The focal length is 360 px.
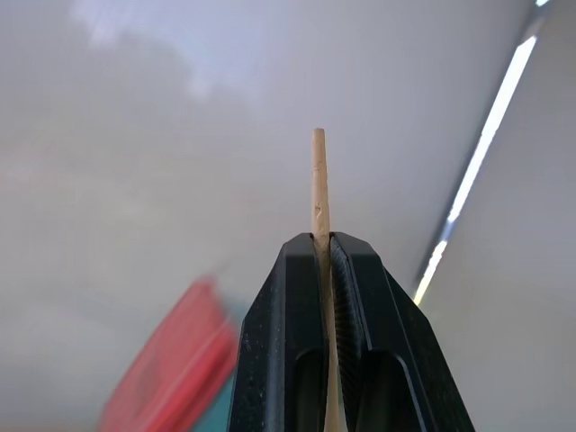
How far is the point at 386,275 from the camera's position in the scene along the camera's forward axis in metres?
0.073

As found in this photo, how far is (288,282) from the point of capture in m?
0.071

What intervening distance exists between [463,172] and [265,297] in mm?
807

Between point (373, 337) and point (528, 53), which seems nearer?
point (373, 337)

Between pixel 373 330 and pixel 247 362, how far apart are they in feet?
0.074

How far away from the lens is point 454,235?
79.9cm

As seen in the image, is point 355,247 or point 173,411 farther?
point 173,411

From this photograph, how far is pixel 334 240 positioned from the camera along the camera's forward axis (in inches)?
3.61

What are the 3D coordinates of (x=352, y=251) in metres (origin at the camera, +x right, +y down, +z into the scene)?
(0.014, 0.008, 0.079)

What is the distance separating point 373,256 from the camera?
0.255 ft

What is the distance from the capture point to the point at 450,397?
58mm

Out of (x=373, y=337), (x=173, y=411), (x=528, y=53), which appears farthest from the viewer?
(x=528, y=53)

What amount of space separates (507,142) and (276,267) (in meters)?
0.847

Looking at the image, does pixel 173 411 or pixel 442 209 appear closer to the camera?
pixel 173 411

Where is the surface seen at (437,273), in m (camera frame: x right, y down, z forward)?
(0.344, 0.129, 0.812)

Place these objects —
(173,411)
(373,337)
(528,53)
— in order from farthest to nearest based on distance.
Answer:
(528,53) > (173,411) > (373,337)

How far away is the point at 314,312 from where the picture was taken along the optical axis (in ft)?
0.212

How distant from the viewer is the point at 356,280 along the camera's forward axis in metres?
0.071

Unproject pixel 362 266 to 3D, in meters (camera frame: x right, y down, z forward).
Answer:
(0.016, 0.011, 0.075)

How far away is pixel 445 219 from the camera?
779mm

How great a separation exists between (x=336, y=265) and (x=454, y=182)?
2.544 ft

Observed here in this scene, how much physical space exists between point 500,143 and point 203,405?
772 millimetres

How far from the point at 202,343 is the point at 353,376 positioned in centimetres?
32.1
